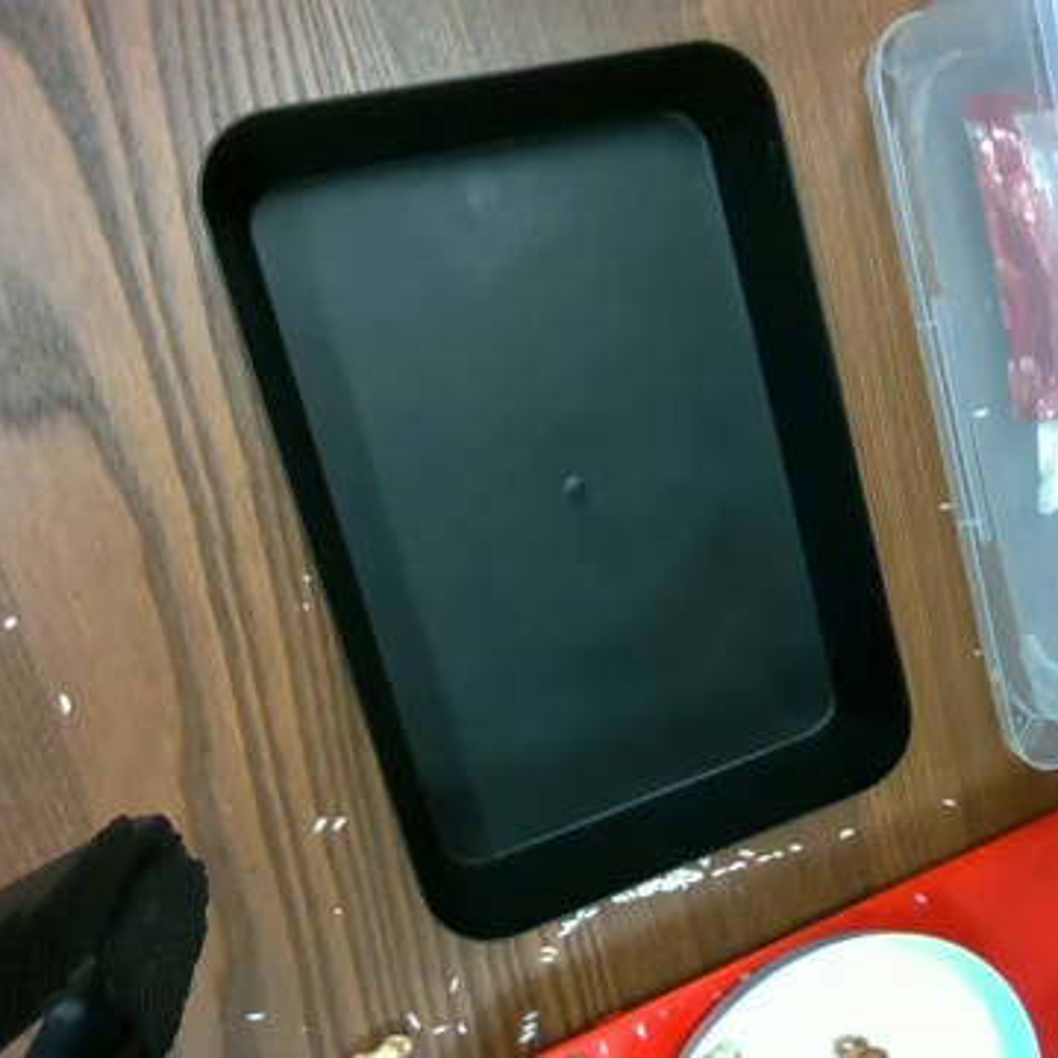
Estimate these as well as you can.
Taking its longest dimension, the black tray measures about 28.5 cm.
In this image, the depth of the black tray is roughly 34.1 cm.
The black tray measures 19.6 cm across.
